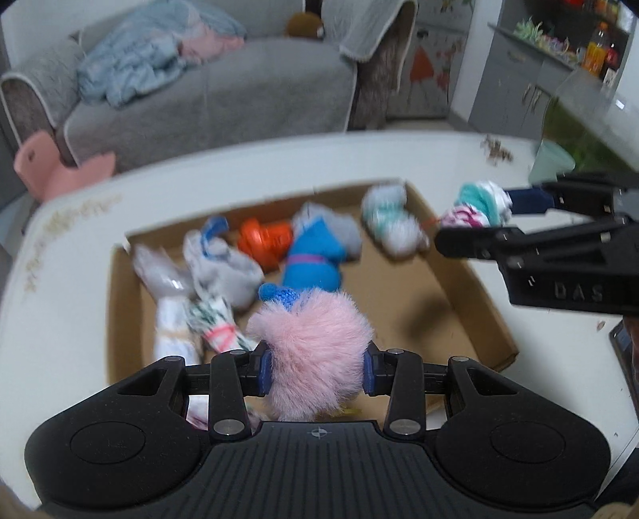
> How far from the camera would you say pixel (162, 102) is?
77.4 centimeters
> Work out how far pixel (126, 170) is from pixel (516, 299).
118.6 centimeters
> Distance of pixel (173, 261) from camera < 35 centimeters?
Yes
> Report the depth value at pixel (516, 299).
9.8 centimeters
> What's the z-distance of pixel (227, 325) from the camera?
21.6 centimeters
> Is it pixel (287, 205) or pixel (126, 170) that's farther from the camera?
Pixel (126, 170)
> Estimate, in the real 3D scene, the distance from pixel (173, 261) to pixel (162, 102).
84.1 centimeters
